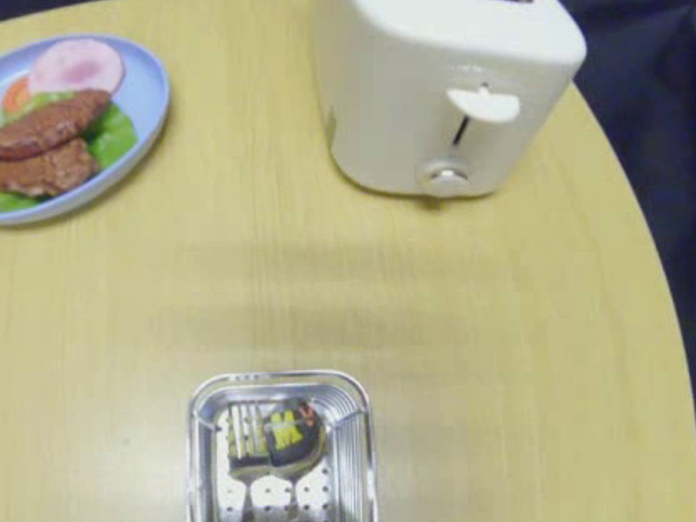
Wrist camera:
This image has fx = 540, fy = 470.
**How far away does the point at (10, 135) sit from the point where this was shot? Answer in cm. A rough figure will do.**
32 cm

**Which one is more distant from the lens: the point at (461, 22) or the point at (174, 276)?**
the point at (174, 276)

**Using depth, how far is the point at (10, 135) from the point at (593, 481)? Answer in cm. A rough figure will do.**
49 cm

